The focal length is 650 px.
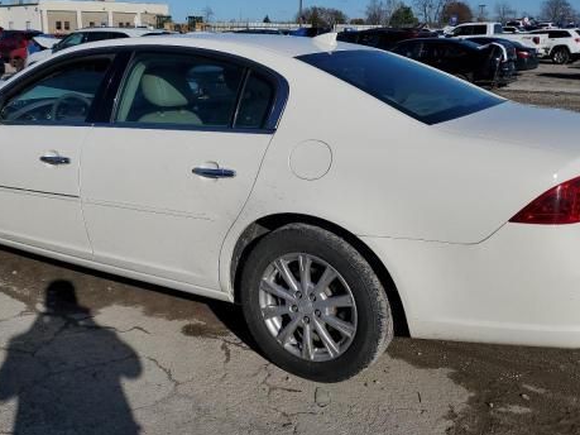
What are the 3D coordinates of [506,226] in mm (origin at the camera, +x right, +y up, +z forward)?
(839, -36, 2590)

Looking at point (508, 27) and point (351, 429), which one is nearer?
point (351, 429)

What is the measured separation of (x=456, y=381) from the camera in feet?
10.6

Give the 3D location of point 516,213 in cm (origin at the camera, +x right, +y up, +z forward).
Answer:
(87, 2, 257)

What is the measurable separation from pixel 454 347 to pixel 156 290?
6.15 feet

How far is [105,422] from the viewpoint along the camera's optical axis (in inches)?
111

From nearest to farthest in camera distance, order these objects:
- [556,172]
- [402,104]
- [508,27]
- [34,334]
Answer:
1. [556,172]
2. [402,104]
3. [34,334]
4. [508,27]

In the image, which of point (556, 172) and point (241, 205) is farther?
point (241, 205)

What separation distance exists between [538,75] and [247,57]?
23.3m

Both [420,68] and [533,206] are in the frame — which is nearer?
[533,206]

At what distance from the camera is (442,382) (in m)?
3.20

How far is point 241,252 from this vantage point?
127 inches

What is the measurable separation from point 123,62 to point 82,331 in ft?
5.02

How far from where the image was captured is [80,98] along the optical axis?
3.80 meters

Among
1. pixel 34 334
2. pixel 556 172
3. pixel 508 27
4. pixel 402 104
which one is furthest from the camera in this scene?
pixel 508 27

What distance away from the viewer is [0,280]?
435 cm

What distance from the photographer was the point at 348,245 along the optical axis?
2.89 m

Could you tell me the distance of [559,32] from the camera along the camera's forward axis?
30457 millimetres

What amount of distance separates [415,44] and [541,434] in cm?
1613

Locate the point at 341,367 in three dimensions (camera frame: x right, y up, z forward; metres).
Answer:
(0.24, -0.69, 3.04)

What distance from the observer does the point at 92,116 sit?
3604 mm

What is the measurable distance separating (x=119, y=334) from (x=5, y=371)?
626mm

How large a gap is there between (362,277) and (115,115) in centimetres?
165
